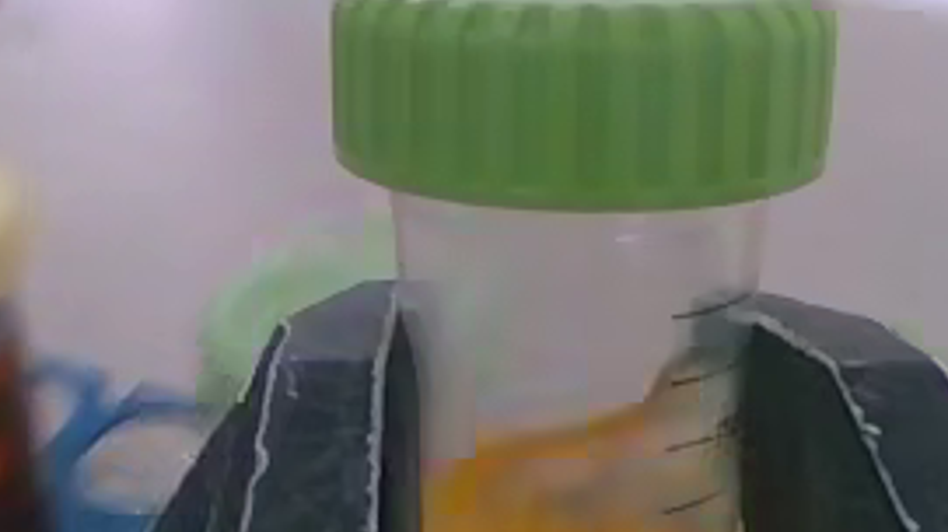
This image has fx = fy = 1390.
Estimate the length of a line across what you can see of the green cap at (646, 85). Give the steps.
Actual span ≈ 3.2 cm
Endpoints: (334, 85), (830, 85)
Apparent span = 830 - 334 = 496 px
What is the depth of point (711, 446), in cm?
9.6
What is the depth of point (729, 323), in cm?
9.4
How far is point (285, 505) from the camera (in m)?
0.069
